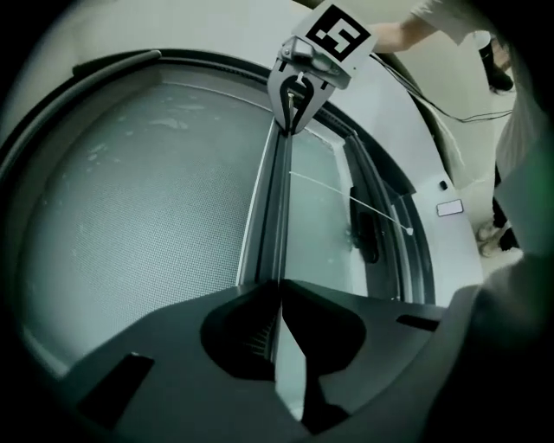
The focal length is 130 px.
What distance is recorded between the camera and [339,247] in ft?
0.808

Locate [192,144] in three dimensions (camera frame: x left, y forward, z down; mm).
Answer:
(145, 183, -128)

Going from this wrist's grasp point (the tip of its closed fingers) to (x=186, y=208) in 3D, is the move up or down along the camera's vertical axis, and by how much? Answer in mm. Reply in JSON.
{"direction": "up", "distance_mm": 67}

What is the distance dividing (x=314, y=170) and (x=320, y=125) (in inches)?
8.76

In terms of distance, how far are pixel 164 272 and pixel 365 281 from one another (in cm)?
34.4

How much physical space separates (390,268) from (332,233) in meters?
0.141

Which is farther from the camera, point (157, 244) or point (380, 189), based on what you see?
point (380, 189)

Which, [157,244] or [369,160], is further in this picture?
[369,160]

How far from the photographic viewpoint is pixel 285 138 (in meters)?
0.187

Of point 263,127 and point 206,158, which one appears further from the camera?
point 263,127

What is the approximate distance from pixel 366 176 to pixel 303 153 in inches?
7.22

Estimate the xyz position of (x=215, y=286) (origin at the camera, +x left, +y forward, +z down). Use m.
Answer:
(0.071, 0.133, 0.078)

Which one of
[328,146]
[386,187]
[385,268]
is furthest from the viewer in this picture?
[386,187]

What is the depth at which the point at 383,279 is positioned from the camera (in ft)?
0.682

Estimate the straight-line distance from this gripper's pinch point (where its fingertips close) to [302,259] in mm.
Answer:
97

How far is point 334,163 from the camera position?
1.227 ft

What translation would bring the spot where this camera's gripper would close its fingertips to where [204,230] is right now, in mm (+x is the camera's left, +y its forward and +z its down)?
(99, 40, -40)

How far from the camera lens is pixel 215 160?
0.626 feet

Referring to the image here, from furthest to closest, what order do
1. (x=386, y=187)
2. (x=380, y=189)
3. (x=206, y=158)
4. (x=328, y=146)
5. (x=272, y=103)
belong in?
(x=386, y=187) → (x=328, y=146) → (x=380, y=189) → (x=206, y=158) → (x=272, y=103)

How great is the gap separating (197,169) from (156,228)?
4.09 inches

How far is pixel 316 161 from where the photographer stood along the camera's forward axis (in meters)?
0.331

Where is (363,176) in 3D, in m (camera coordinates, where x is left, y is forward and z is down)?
(-0.238, 0.313, -0.118)

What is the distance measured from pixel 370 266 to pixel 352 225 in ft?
0.320

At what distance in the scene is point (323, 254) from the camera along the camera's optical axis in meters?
0.223

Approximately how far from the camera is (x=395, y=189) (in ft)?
2.174

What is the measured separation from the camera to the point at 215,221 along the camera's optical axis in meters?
0.160

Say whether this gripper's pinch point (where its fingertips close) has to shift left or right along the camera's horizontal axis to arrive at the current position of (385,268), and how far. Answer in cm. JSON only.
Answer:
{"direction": "right", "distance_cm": 20.9}
